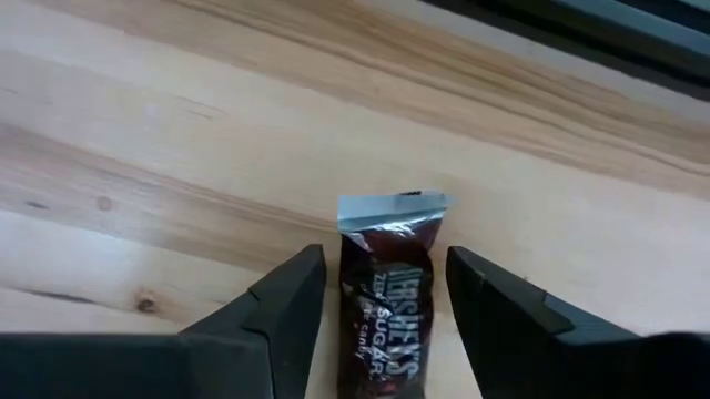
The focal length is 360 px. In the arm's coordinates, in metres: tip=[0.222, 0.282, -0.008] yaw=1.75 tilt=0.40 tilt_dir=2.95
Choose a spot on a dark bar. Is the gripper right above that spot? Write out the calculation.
Dark bar: pixel (386, 290)
Where the gripper would land: (390, 264)
Offset right in the picture ≈ -0.005 m
Offset up in the picture ≈ -0.005 m
Picture right, in the arm's axes = (cos(yaw), sin(yaw)) = (cos(1.75), sin(1.75)) = (-0.178, 0.984)
Picture up, in the arm's axes = (-sin(yaw), cos(yaw)) = (-0.984, -0.178)
Move = offset right × picture right + offset up × picture up = -0.005 × (-0.178, 0.984) + (-0.005) × (-0.984, -0.178) = (0.006, -0.004) m
Goal = tip + move = (0.222, 0.282) + (0.006, -0.004) = (0.228, 0.278) m
Length of the move = √(0.006² + (-0.004)²) = 0.007 m
Lined up (within 0.02 m)? 0.007 < 0.02, so yes
